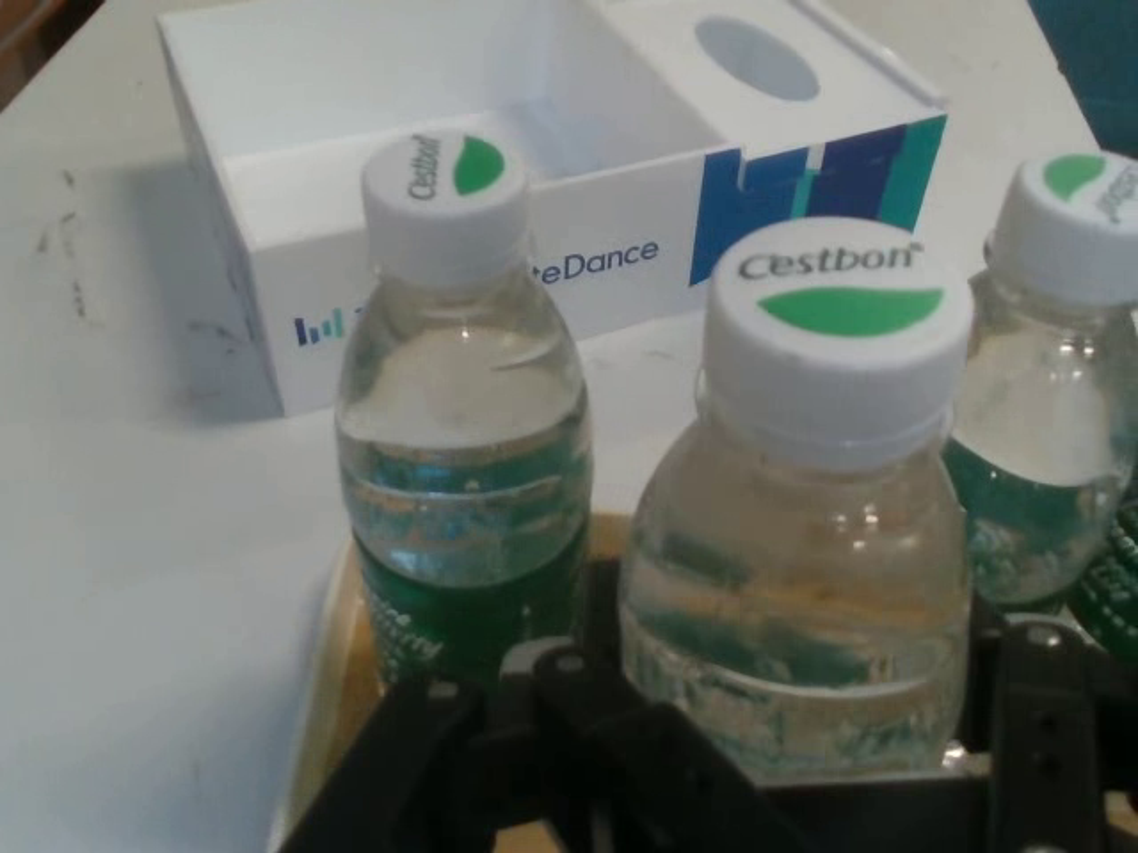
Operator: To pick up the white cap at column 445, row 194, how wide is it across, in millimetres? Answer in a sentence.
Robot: For the white cap at column 445, row 194, the width is 30 mm.
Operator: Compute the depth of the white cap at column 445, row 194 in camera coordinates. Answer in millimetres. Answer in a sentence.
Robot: By my estimate, the white cap at column 445, row 194 is 199 mm from the camera.
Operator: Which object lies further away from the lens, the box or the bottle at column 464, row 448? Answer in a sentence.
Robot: Looking at the box and the bottle at column 464, row 448, the one further back is the box.
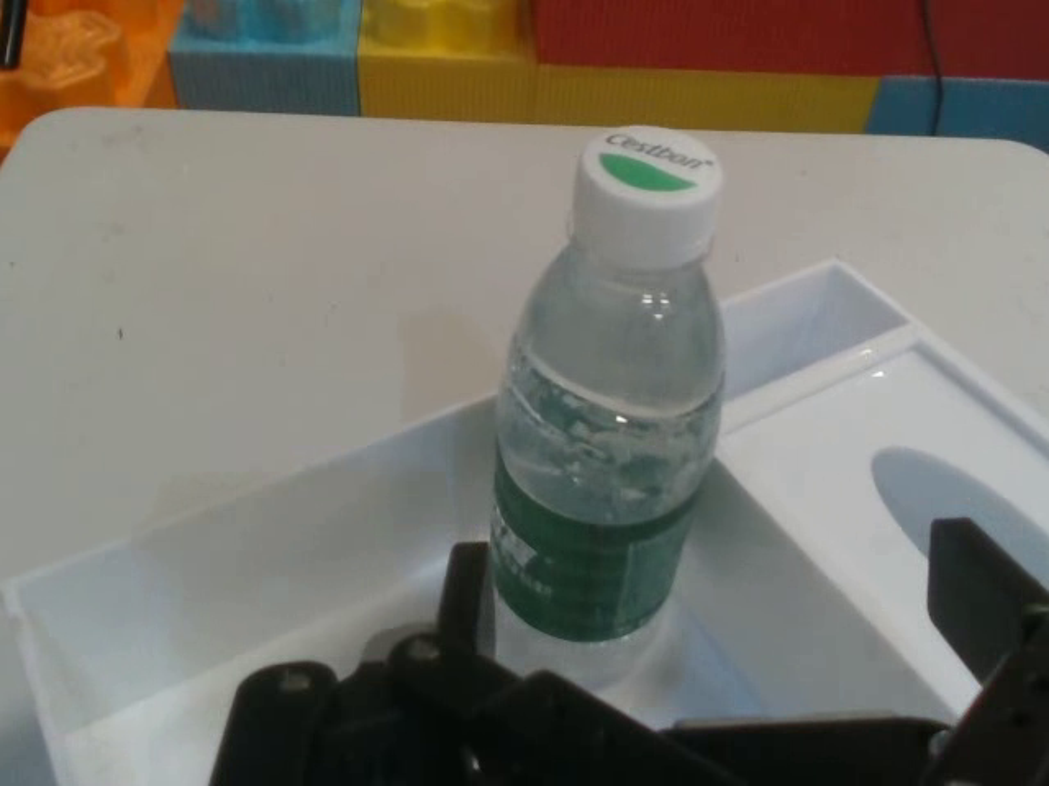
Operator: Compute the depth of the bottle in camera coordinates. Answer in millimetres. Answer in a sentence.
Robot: By my estimate, the bottle is 238 mm from the camera.
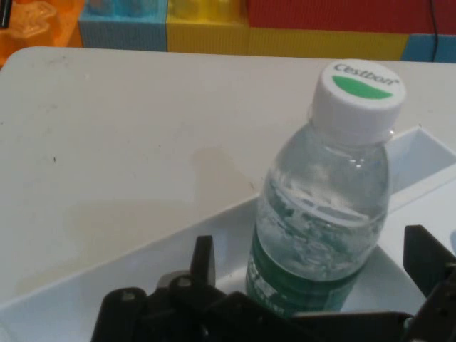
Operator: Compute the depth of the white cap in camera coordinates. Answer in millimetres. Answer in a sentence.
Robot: By my estimate, the white cap is 154 mm from the camera.
